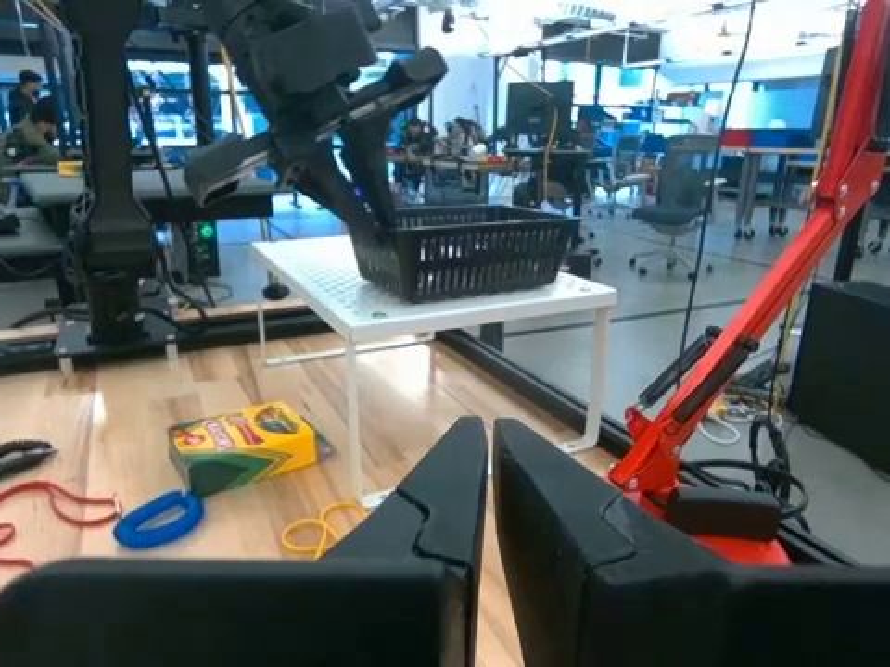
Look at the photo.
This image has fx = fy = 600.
Question: Answer right or left: which side of the gripper is the white perforated rack at x=364, y=314 on in the image?
Answer: Left

Question: From the gripper's point of view, is the small black slotted basket at x=458, y=251 at most 0.4 inches off center from its aim line?
Answer: Nope

